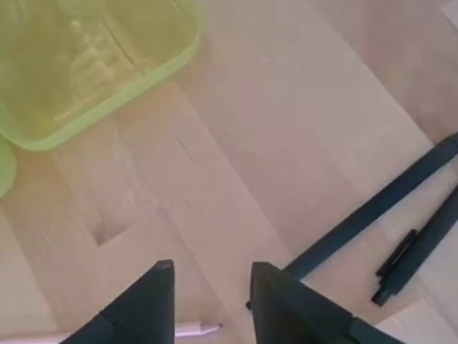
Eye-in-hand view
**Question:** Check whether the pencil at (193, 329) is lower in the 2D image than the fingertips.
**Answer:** Yes

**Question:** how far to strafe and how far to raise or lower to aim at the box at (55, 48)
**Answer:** Left: 9.2 centimetres and up: 6.2 centimetres

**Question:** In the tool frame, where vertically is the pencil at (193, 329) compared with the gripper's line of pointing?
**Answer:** Down: 8.5 centimetres

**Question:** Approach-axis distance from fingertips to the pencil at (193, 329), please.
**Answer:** Around 9.7 centimetres

